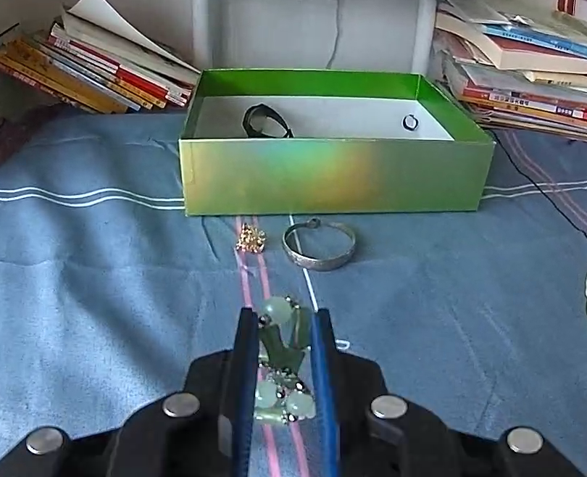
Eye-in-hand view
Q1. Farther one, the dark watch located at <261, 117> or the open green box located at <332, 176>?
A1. dark watch

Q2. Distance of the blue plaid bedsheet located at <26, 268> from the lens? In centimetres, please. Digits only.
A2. 31.2

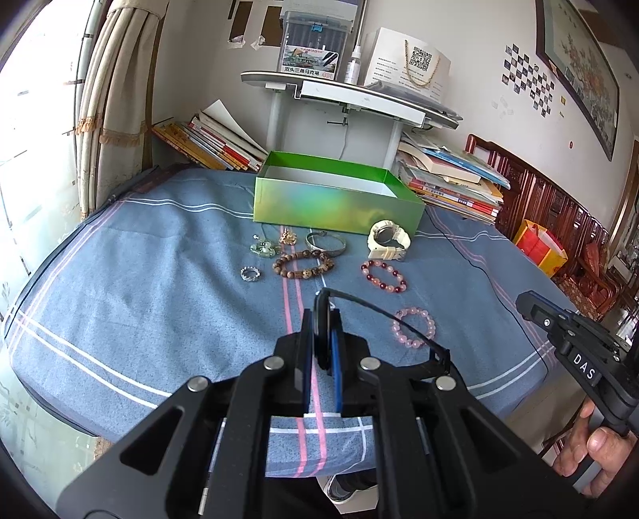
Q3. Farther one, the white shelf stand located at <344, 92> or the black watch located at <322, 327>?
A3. white shelf stand

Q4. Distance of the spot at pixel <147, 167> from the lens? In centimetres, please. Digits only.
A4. 45.2

